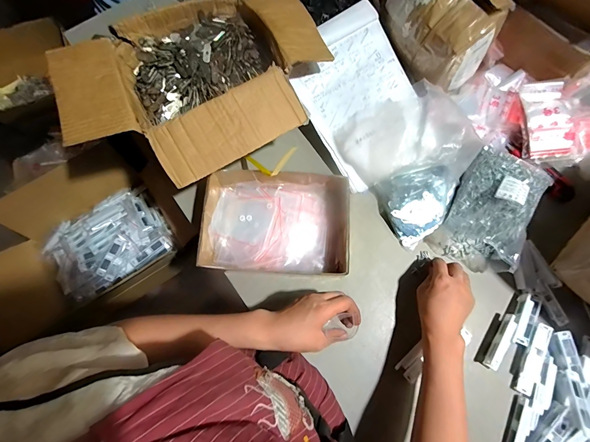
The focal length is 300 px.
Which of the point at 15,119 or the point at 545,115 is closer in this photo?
the point at 545,115

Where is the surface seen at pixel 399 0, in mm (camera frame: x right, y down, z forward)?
(189, -398, 546)

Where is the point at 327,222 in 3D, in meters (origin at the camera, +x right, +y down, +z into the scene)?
(0.061, 0.003, 0.572)

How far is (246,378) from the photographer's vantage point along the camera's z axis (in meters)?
0.310

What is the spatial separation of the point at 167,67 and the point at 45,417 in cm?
54.6

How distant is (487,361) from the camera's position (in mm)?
503

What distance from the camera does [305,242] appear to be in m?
0.550

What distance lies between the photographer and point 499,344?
0.500m

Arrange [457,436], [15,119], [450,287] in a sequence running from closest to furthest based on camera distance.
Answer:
[457,436], [450,287], [15,119]

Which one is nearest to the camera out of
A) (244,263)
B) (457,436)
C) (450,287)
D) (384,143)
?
(457,436)

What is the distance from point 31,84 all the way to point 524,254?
1.334 meters

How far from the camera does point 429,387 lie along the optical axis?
0.419m

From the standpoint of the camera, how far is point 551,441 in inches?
17.86

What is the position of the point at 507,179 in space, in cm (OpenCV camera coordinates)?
(36.6, -7.1, 52.0)

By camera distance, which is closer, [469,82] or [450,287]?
[450,287]

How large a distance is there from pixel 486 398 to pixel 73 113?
0.797 metres

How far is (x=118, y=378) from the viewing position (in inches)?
9.94

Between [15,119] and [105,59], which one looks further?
[15,119]

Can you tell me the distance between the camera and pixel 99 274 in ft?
2.317

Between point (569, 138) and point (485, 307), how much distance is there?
0.356 meters

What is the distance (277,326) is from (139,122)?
366 millimetres

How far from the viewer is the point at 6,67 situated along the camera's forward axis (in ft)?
2.832

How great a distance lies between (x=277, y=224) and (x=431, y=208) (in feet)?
0.926
